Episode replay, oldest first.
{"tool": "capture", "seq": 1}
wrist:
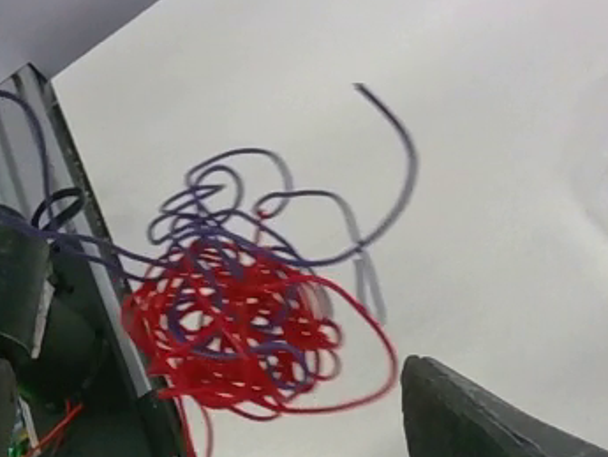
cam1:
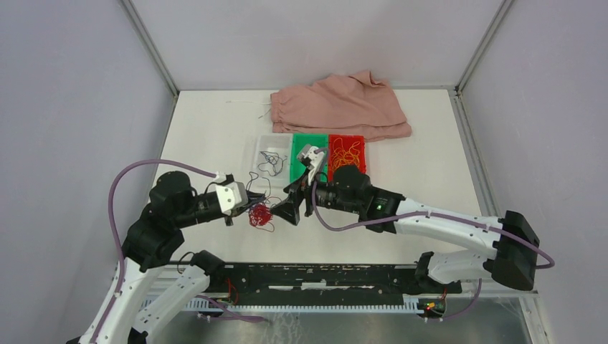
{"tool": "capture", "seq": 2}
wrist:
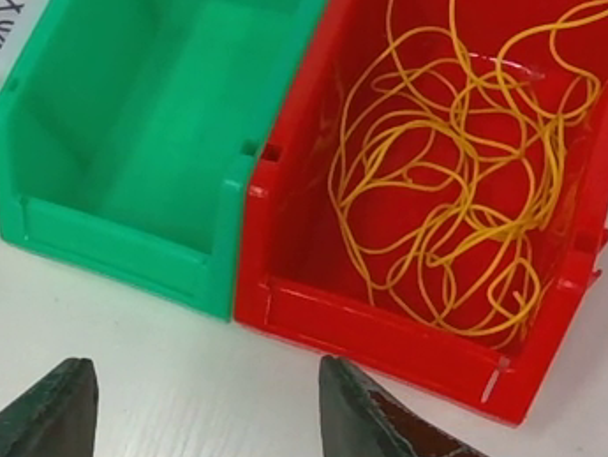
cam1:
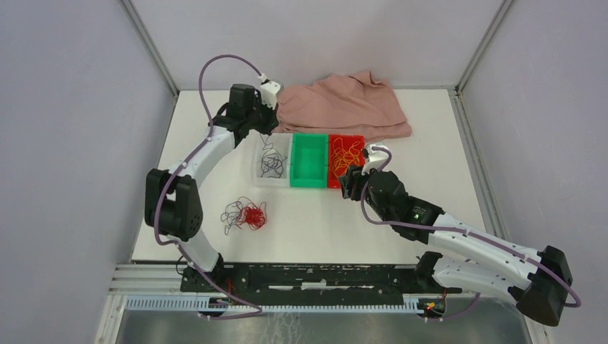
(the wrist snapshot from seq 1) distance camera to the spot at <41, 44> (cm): 67
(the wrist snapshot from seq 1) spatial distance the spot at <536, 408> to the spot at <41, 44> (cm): 52
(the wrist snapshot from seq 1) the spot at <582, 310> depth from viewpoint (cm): 39
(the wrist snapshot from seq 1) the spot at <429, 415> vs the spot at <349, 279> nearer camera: spot at <429, 415>
